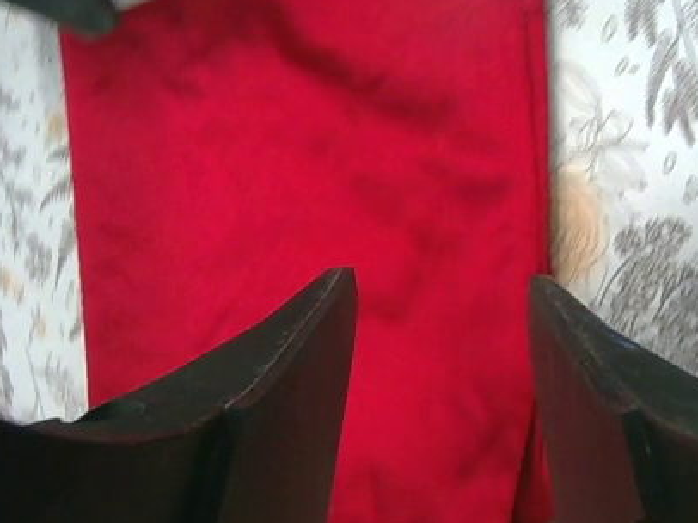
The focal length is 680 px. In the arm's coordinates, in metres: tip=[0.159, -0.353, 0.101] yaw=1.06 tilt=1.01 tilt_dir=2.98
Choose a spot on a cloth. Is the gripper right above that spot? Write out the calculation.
Cloth: at (289, 117)
Going straight down, the gripper lands at: (563, 270)
Offset right in the image ≈ -0.114 m
Offset up in the image ≈ 0.059 m
Image right, in the arm's axes = (cos(yaw), sin(yaw)) = (cos(1.06), sin(1.06)) = (0.489, 0.872)
Image up, in the arm's axes = (-sin(yaw), cos(yaw)) = (-0.872, 0.489)
Move = offset right × image right + offset up × image up = -0.114 × (0.489, 0.872) + 0.059 × (-0.872, 0.489) = (-0.107, -0.071) m
Goal = tip + move = (0.159, -0.353) + (-0.107, -0.071) = (0.052, -0.424) m
Length of the move = √((-0.107)² + (-0.071)²) = 0.128 m
Lined up (within 0.02 m)? 0.128 ≥ 0.02, so no
